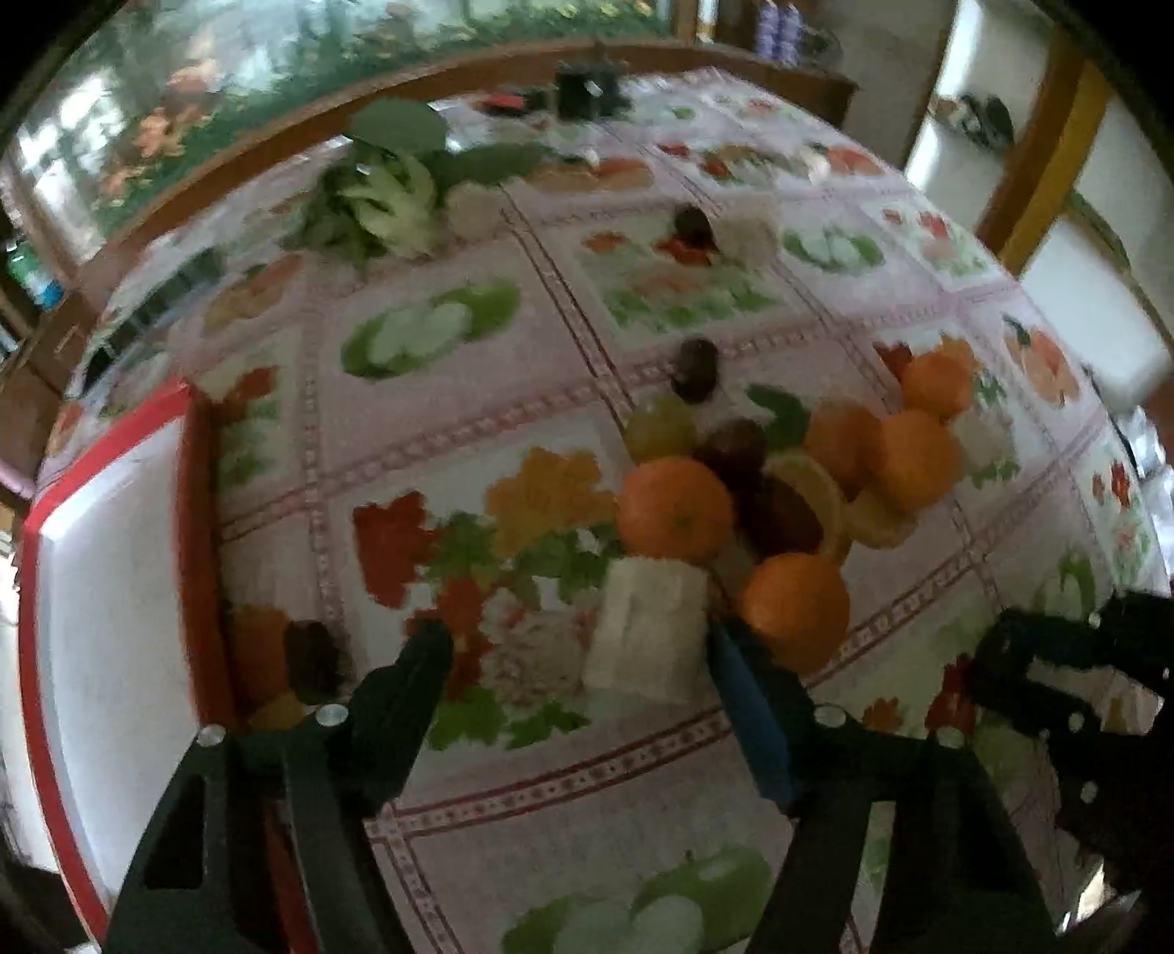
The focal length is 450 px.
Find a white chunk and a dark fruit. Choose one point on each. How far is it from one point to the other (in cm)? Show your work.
White chunk: at (650, 634), depth ≈ 10.6 cm
Dark fruit: at (695, 369), depth ≈ 15.2 cm
Gap in the image plane ≈ 8.3 cm
Depth gap = 15.2 - 10.6 = 4.6 cm
Straight-line distance = √(gap in the image plane² + depth gap²) = √(8.3² + 4.6²) = 9.5 cm
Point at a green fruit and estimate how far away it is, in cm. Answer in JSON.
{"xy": [715, 882], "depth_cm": 9.6}
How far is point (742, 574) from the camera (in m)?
0.137
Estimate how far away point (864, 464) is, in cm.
15.2
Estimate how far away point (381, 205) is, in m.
0.186
